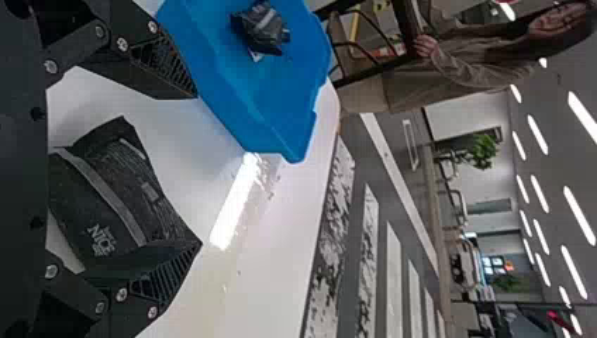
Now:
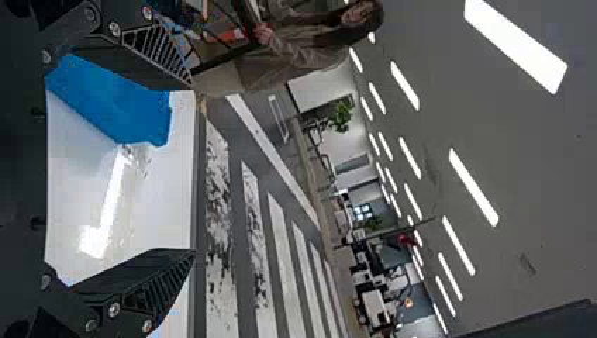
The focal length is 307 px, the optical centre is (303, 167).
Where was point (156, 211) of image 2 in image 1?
[276, 246]
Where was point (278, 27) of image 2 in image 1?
[440, 39]
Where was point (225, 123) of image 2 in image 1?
[356, 141]
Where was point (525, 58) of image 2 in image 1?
out of view
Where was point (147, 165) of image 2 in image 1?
[275, 182]
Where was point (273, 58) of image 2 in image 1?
[429, 74]
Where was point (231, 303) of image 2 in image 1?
[330, 337]
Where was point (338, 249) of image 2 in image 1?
[457, 303]
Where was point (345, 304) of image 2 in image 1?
out of view
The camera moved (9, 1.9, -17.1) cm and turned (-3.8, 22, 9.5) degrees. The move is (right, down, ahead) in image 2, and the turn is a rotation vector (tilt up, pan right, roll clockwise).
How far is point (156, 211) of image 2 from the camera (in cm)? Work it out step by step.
Match in image 1: (276, 246)
Lens distortion: small
Without the rotation = (276, 246) rotated by (3.8, -22, -9.5) degrees = (162, 246)
Parallax in y = 246 - 211 = 35 px
Pixels from centre = 246 - 167 = 79 px
Depth = (focal length * move down - pixels from centre * move ahead) / parallax = (307 * 1.9 - 79 * (-17.1)) / 35 = (583.3 - (-1350.9)) / 35 = 1934.2 / 35 = 55.3 cm
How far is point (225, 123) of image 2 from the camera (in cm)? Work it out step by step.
Match in image 1: (356, 141)
Lens distortion: small
Without the rotation = (356, 141) rotated by (3.8, -22, -9.5) degrees = (230, 121)
Parallax in x = 230 - 225 = 5 px, too small to triangulate
Depth by eye: about 346.1 cm
